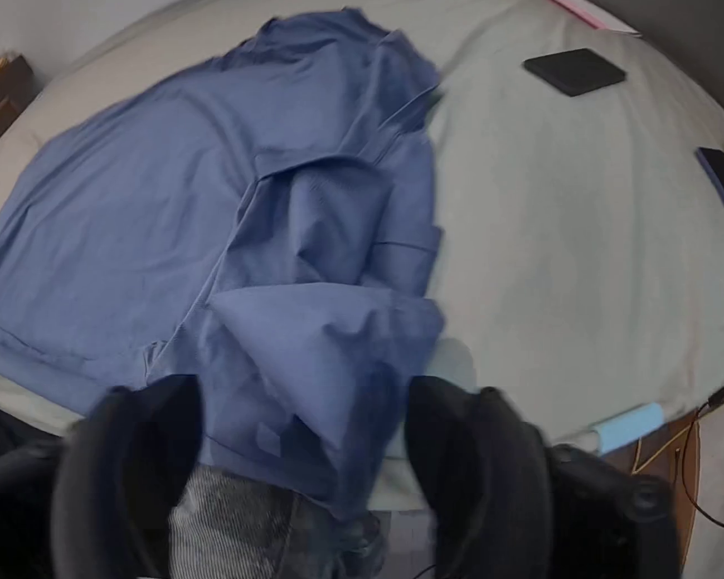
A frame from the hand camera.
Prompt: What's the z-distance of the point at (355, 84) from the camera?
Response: 26.7 cm

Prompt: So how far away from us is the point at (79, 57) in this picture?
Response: 78.8 cm

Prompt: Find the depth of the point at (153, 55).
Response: 45.7 cm

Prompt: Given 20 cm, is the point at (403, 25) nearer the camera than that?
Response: no

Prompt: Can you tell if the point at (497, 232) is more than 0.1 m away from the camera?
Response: yes

